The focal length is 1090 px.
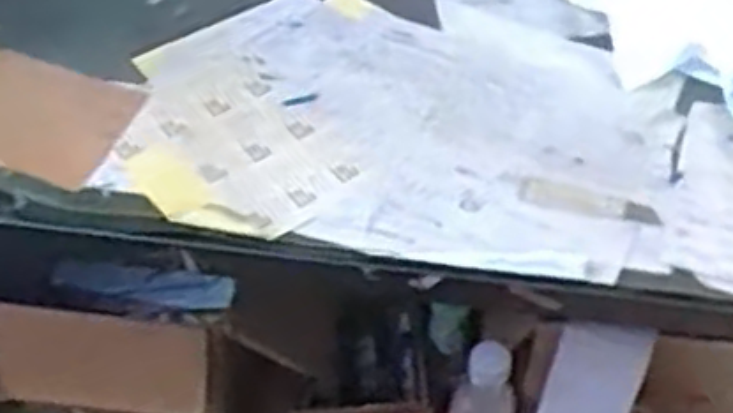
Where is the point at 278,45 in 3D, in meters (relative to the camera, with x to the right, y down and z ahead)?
(-0.077, -0.141, 0.958)

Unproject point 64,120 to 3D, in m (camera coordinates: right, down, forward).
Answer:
(-0.241, -0.070, 0.907)

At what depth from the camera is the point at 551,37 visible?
95.5cm

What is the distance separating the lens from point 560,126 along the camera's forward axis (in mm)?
895

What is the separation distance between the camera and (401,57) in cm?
96.2

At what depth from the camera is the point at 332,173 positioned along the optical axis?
858mm

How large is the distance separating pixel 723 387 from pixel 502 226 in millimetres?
343

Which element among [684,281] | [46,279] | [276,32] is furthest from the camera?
[46,279]

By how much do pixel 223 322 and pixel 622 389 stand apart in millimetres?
400

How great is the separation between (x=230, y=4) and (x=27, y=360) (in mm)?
387

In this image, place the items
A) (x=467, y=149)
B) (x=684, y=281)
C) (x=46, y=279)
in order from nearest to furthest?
(x=684, y=281)
(x=467, y=149)
(x=46, y=279)

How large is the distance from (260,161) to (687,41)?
0.379 meters

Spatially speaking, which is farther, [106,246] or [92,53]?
[92,53]

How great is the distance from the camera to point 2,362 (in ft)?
3.578

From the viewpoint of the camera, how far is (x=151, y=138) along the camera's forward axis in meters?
0.885

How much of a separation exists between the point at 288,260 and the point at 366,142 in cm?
11.9

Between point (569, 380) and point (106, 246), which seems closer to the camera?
point (106, 246)

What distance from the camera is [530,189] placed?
33.81 inches

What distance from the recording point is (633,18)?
0.952 meters

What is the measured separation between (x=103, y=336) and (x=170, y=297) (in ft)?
0.263

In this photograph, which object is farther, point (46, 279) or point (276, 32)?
point (46, 279)

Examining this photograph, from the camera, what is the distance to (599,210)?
0.840m

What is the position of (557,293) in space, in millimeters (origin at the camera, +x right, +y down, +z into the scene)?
(140, 64, 798)
